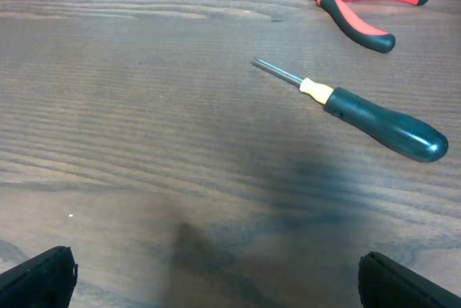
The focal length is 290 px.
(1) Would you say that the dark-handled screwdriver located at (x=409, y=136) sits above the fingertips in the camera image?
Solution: yes
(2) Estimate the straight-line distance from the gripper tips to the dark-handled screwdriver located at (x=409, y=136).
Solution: about 152 millimeters
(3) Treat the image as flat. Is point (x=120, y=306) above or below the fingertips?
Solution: below
